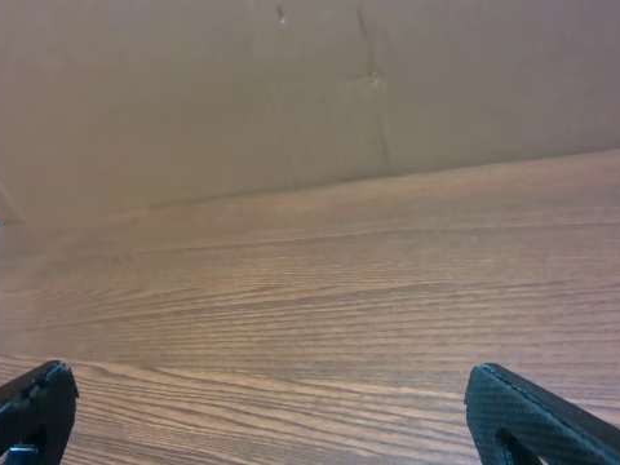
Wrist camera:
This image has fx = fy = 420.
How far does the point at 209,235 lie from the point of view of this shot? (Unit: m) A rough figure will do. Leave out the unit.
0.60
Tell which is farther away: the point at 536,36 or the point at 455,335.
point at 536,36
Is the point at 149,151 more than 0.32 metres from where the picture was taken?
Yes
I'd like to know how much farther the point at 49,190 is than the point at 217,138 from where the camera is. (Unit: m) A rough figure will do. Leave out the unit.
0.16
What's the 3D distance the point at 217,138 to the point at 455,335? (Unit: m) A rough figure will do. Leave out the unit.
0.48
